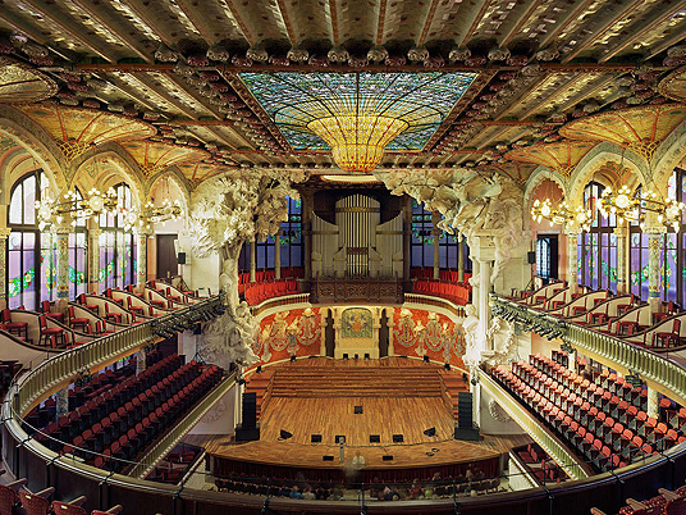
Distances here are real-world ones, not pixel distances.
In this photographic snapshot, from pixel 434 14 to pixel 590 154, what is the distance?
11.7 meters

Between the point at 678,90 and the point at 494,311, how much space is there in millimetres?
12409

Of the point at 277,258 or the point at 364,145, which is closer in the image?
the point at 364,145

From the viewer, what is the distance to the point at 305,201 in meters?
27.4

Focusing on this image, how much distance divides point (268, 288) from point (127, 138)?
1368 centimetres

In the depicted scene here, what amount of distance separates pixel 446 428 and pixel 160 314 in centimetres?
1125

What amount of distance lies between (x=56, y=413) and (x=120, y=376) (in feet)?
16.0

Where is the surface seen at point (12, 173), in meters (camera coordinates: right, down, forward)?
(-10.64, -2.70, 17.02)

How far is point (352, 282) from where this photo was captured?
27.0 m

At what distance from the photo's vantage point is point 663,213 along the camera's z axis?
11149mm

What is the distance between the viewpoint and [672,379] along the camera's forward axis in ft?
32.4

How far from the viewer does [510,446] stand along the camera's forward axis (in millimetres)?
19090

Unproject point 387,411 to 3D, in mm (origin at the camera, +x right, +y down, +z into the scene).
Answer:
(1840, 6391, 21420)

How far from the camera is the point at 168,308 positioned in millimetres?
17611

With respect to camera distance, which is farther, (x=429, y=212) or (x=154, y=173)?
(x=429, y=212)

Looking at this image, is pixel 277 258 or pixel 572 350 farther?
pixel 277 258

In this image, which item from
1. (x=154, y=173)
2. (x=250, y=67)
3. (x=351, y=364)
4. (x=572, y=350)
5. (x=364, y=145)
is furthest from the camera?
(x=351, y=364)

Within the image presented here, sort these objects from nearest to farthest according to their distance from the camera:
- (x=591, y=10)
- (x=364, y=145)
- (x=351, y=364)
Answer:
(x=591, y=10)
(x=364, y=145)
(x=351, y=364)

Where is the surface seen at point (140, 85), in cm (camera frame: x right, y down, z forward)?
(-353, -300, 913)

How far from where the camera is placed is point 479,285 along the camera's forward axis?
21.6 meters

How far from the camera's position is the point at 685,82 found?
8.16 metres

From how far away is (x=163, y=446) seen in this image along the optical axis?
14187 millimetres

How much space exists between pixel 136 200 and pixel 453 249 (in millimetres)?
16369
